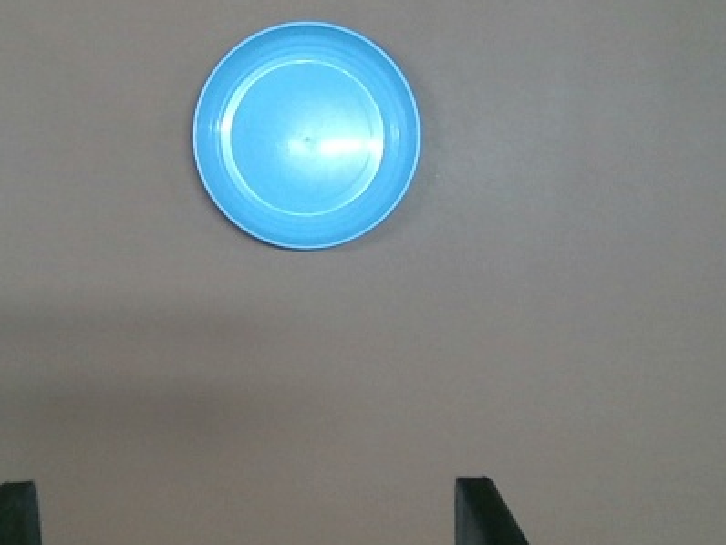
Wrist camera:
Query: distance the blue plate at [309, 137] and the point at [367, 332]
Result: 18.4 cm
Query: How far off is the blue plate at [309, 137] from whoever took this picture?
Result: 62.7 cm
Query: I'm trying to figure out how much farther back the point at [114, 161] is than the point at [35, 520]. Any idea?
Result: 46.9 cm
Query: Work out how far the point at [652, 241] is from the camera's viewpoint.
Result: 66.5 cm
